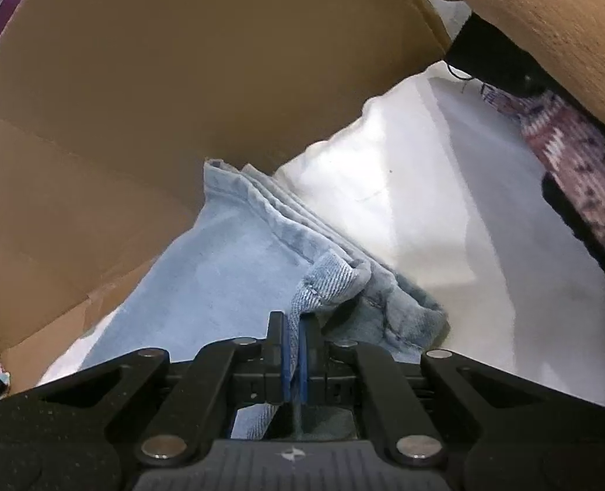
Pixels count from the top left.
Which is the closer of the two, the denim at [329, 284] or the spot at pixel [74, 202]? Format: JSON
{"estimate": "denim at [329, 284]"}

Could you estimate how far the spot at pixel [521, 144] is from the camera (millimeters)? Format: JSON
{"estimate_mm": 163}

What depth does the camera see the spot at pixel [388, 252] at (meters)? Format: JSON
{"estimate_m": 0.191}

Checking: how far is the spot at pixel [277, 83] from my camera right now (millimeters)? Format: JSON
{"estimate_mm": 238}

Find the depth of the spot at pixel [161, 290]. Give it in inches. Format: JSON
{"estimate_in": 11.7}

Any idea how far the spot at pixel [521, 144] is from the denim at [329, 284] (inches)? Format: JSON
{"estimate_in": 3.9}

